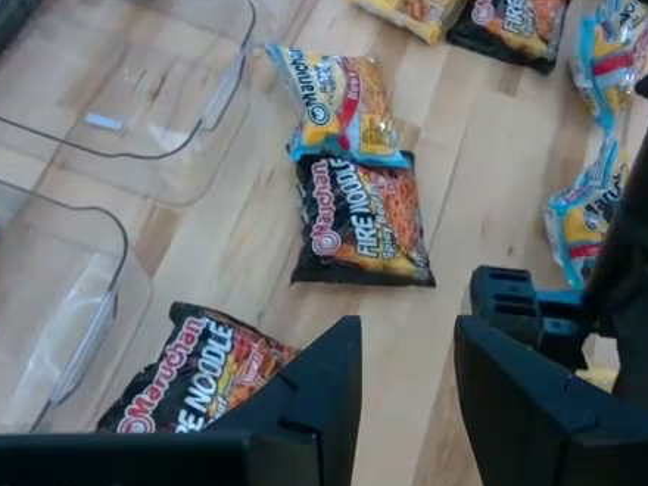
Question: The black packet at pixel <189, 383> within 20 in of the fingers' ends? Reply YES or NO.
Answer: YES

